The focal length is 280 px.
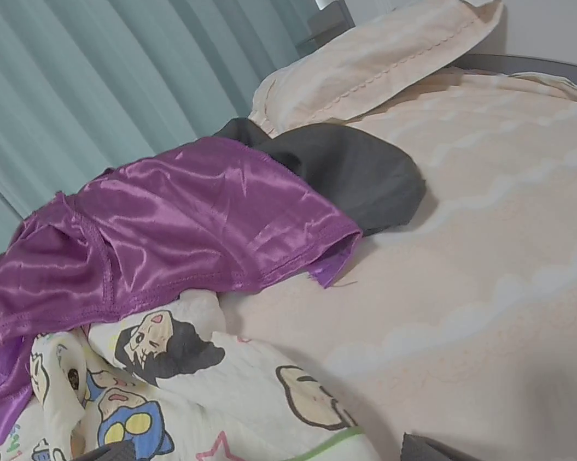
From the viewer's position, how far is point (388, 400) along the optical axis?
98mm

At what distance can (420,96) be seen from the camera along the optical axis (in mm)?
413

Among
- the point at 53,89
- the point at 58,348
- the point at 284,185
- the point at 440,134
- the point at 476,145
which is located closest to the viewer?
the point at 58,348

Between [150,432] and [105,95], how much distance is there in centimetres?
143.1

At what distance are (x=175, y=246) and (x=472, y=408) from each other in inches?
6.80

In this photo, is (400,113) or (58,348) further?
(400,113)

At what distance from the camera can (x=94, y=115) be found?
1120 mm

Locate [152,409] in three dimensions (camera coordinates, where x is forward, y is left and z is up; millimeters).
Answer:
(107, 65, -83)

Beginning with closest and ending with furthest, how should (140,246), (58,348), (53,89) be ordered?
(58,348)
(140,246)
(53,89)

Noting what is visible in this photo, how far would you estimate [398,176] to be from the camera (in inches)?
7.84

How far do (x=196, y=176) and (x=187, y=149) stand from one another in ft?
0.16

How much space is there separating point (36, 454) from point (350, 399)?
191mm

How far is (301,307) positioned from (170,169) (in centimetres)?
14.2

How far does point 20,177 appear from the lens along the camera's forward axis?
1128mm

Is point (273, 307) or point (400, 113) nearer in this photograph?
point (273, 307)

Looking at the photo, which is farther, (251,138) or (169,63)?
(169,63)

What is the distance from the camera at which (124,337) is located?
0.417 ft

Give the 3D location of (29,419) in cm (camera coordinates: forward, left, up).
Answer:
(10.9, 16.9, -11.2)

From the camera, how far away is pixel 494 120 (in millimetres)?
269

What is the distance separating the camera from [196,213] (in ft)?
0.59

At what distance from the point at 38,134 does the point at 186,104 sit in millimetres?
749

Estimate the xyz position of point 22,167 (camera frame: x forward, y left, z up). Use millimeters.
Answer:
(1112, 1333, 412)

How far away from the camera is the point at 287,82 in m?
0.45
